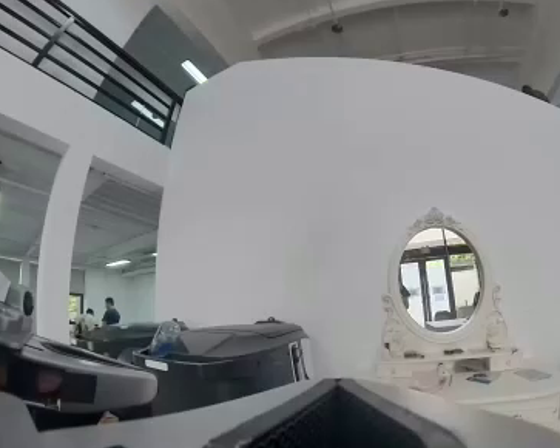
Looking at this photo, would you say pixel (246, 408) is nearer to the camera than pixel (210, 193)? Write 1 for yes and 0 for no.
1
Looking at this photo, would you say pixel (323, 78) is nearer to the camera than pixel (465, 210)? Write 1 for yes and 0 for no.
0
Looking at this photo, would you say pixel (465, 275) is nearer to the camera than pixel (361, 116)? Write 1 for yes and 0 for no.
1
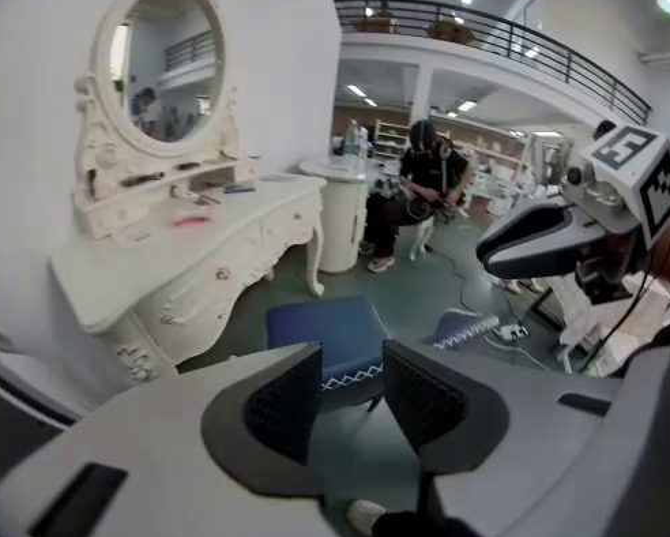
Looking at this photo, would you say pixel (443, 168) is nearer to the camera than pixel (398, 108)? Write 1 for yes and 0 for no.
1
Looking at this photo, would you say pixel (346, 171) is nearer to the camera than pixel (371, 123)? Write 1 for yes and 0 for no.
1
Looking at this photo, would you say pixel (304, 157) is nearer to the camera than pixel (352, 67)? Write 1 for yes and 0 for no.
1
